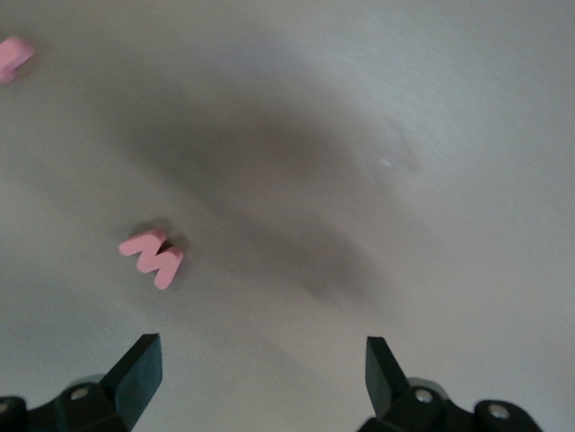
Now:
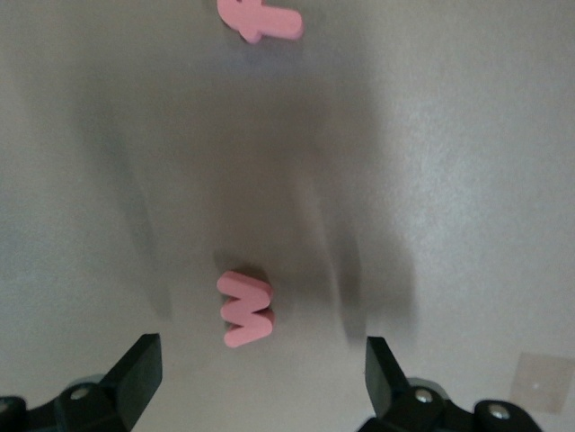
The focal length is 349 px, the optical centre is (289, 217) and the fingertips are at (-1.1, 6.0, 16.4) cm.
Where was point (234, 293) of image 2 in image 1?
[135, 250]
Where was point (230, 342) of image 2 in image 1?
[162, 285]
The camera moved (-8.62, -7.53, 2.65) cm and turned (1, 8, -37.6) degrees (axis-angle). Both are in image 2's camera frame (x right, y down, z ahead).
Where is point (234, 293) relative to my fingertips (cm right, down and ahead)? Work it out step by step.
Same point in image 1: (135, 250)
Lens distortion: small
With the camera's turn undone = (135, 250) rotated by (-1, -8, 37.6) degrees = (87, 134)
Parallax in y = 134 − 293 = -159 px
Pixels from centre = 134 − 217 = -83 px
Depth = (focal length × move down − pixels from centre × move ahead) / parallax = (349 × (-7.53) − (-83) × 2.65) / (-159) = (-2627.97 − (-219.95)) / (-159) = -2408.02 / (-159) = 15.1 cm
Right of the camera = (x − centre x) × depth / focal length = (234 − 289) × 15.1 / 349 = -2.4 cm
Down from the camera = (y − centre y) × depth / focal length = (293 − 217) × 15.1 / 349 = 3.3 cm
Offset = (right, down, depth) − fingertips = (-2.4, 3.3, 15.1) − (-1.1, 6.0, 16.4) = (-1.3, -2.7, -1.3) cm
Is that point where the fingertips would close? no
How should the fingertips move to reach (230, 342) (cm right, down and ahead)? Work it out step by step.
Same point in image 1: (162, 285)
Lens distortion: small
With the camera's turn undone = (162, 285) rotated by (-1, -8, 37.6) degrees = (88, 181)
Parallax in y = 181 − 342 = -161 px
Pixels from centre = 181 − 217 = -36 px
Depth = (focal length × move down − pixels from centre × move ahead) / parallax = (349 × (-7.53) − (-36) × 2.65) / (-161) = (-2627.97 − (-95.4)) / (-161) = -2532.57 / (-161) = 15.7 cm
Right of the camera = (x − centre x) × depth / focal length = (230 − 289) × 15.7 / 349 = -2.7 cm
Down from the camera = (y − centre y) × depth / focal length = (342 − 217) × 15.7 / 349 = 5.6 cm
Offset = (right, down, depth) − fingertips = (-2.7, 5.6, 15.7) − (-1.1, 6.0, 16.4) = (-1.6, -0.4, -0.7) cm
Is that point where the fingertips would close? yes
